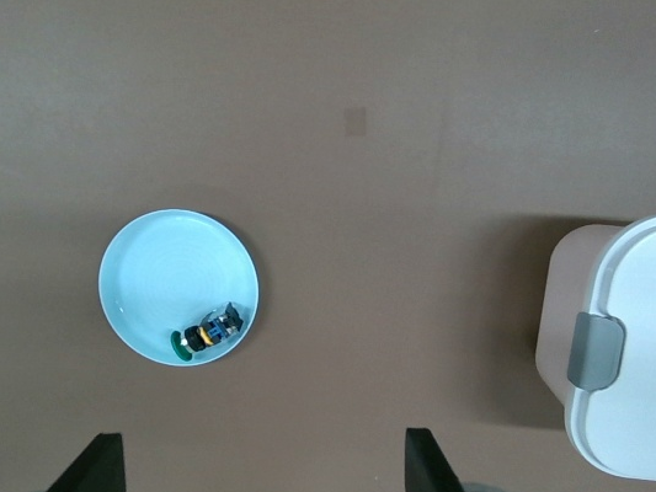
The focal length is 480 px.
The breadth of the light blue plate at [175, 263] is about 18.4 cm.
